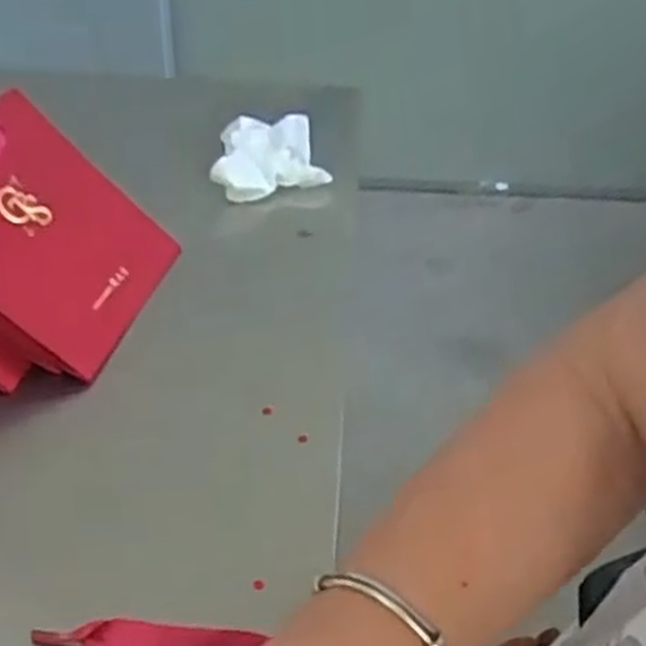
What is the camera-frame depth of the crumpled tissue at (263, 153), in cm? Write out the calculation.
Edges: (209, 175), (331, 175)
Physical size parallel to the image plane ≈ 8.9 cm
Apparent size = 331 - 209 = 122 px
Focal length ≈ 900 px
Depth = focal length × physical size / apparent size = 900 × 8.9 / 122 = 65.7 cm
